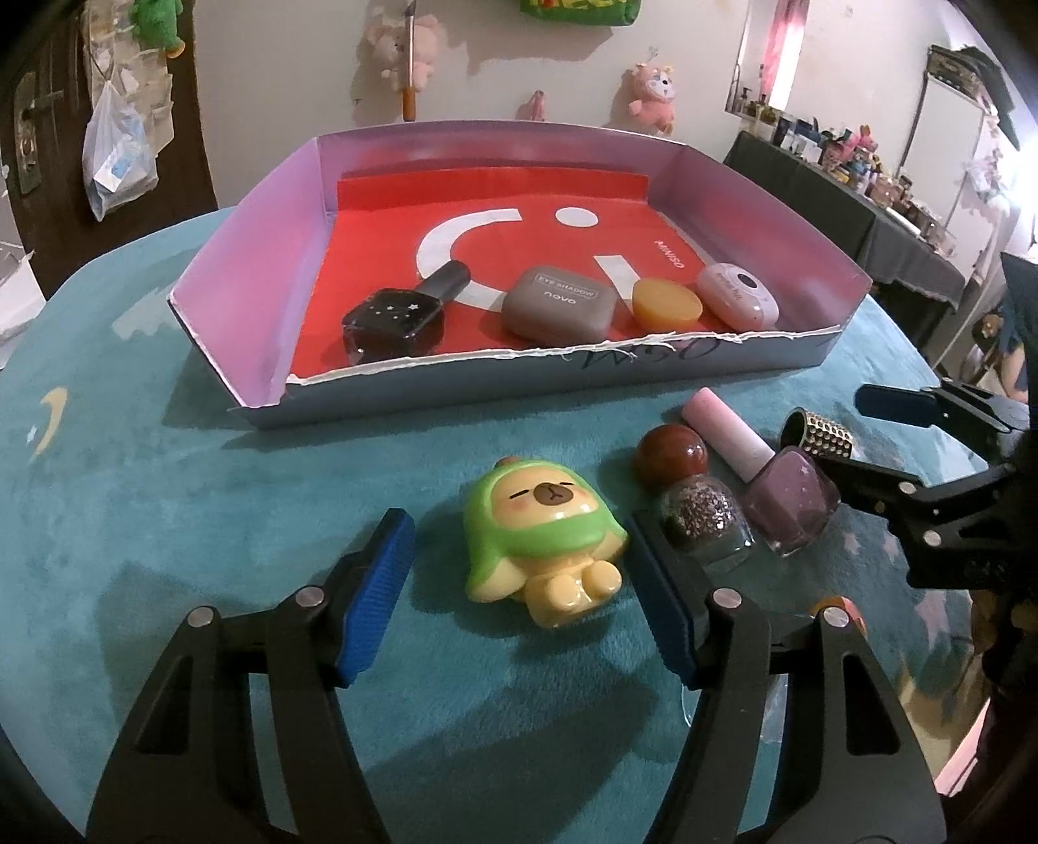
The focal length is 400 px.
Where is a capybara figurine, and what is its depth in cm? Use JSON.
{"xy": [542, 543], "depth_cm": 9.0}
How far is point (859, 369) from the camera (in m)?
0.207
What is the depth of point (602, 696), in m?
0.094
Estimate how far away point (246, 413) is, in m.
0.121
